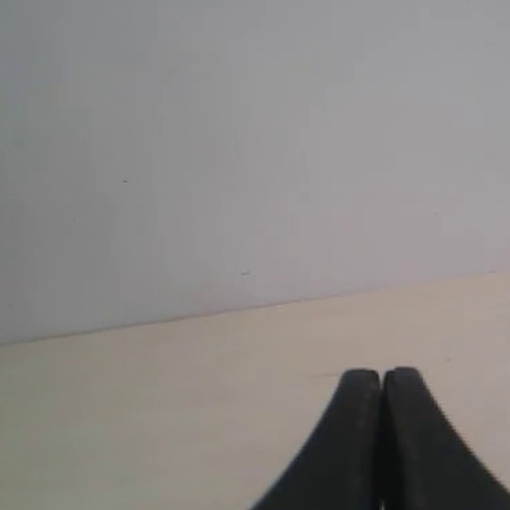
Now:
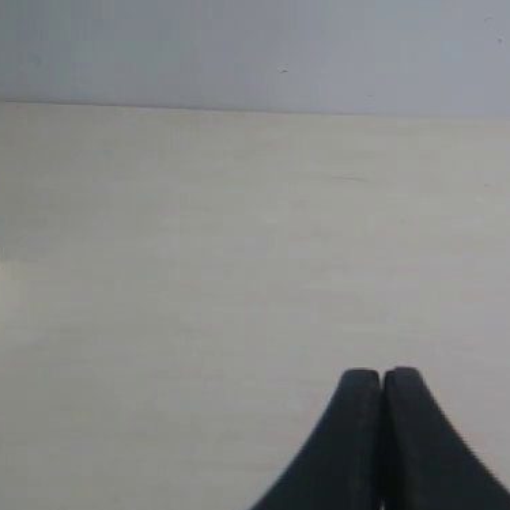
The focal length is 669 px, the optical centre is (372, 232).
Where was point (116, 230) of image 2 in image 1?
[111, 482]
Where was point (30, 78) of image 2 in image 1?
[9, 322]
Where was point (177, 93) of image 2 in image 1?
[150, 308]
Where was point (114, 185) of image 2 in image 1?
[103, 428]
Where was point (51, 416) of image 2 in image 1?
out of view
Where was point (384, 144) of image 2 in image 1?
[352, 326]
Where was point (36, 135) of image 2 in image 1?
[21, 383]
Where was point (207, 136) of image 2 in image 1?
[185, 350]
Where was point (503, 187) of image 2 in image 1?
[469, 355]
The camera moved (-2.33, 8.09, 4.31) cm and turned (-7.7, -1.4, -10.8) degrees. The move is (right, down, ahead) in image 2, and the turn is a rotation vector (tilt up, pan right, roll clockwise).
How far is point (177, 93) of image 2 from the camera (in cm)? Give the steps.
Match in image 1: (150, 308)
Lens distortion: small
With the camera's turn undone = (150, 308) rotated by (7.7, 1.4, 10.8) degrees = (167, 177)
Disparity in y = 177 - 93 = 84 px
Pixels from centre = 177 - 232 = -55 px
Depth = (focal length · move down - pixels from centre · move ahead) / disparity = (669 · 8.09 - (-55) · 4.31) / 84 = (5412.21 - (-237.05)) / 84 = 5649.26 / 84 = 67.3 cm
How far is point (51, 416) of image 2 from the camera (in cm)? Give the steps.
Match in image 1: out of view, so can't triangulate
Depth ≈ 34.4 cm
